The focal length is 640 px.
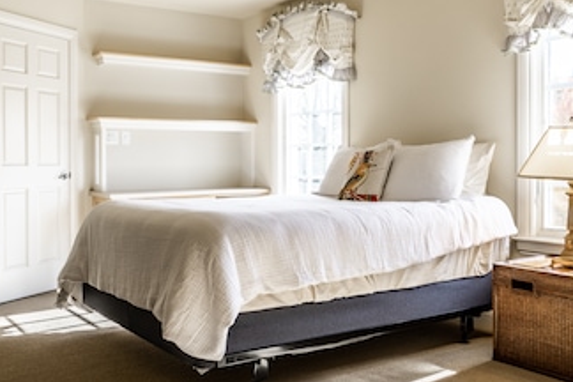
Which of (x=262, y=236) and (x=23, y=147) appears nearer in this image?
(x=262, y=236)

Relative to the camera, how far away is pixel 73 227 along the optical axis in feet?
17.2

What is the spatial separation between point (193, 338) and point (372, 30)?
3.12 metres

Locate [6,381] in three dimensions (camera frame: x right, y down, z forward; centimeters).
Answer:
(-133, 90, 297)

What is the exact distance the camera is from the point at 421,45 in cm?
451

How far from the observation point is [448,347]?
3.68 metres

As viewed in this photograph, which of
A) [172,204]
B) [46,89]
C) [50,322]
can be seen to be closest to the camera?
[172,204]

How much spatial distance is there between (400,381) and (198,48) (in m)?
3.96

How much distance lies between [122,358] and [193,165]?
290 cm

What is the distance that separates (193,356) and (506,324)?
1659 mm

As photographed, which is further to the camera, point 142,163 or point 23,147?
point 142,163

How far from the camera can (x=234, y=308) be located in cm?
262

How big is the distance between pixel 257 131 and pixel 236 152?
0.32 m

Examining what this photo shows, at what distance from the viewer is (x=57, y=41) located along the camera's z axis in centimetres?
504

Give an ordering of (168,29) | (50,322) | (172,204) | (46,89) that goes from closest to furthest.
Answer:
1. (172,204)
2. (50,322)
3. (46,89)
4. (168,29)

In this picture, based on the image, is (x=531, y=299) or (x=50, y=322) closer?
(x=531, y=299)

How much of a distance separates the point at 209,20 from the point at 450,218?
3528mm

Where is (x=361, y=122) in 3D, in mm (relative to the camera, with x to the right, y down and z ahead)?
(580, -539, 5052)

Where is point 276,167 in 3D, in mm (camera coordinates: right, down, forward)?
(-100, -227, 5936)

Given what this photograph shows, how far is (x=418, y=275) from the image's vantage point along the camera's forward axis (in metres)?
3.43

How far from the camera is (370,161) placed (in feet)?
13.7

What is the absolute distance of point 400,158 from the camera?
406 cm

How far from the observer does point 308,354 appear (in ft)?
11.5
